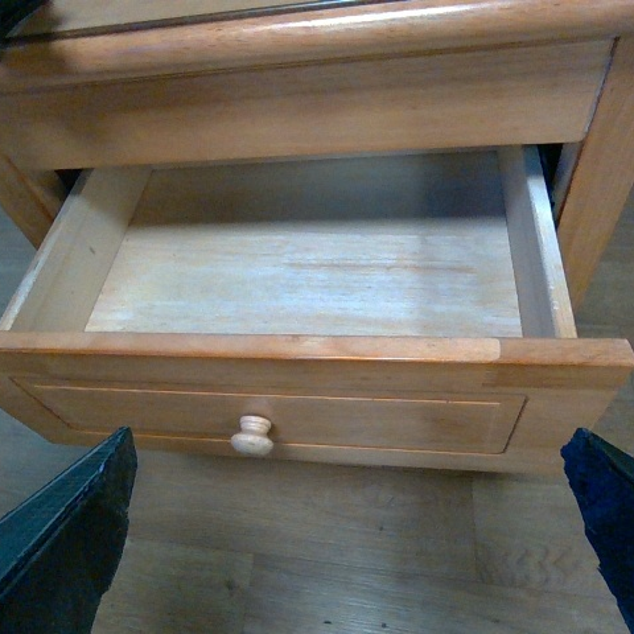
[INFO] the drawer located at [270, 350] lateral offset relative to the gripper: 0.02 metres left
[INFO] approach-axis distance from fingertips to the drawer located at [270, 350]: 0.13 metres
